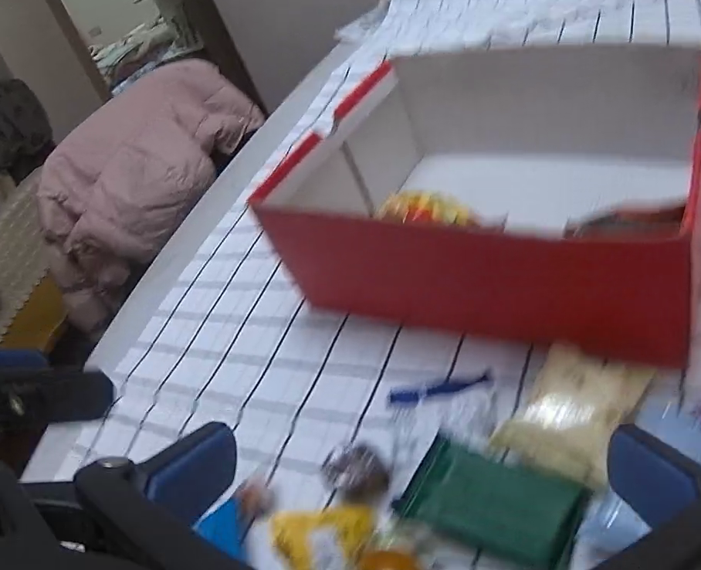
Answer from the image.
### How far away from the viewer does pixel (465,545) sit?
Maybe 10.8 in.

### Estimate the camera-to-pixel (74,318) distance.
Roughly 50.8 in from the viewpoint.

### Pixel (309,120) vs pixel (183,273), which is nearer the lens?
Going with pixel (183,273).

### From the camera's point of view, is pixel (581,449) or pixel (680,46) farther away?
Pixel (680,46) is further.

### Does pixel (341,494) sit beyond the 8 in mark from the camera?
yes

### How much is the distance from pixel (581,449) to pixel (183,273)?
It comes to 17.2 in.

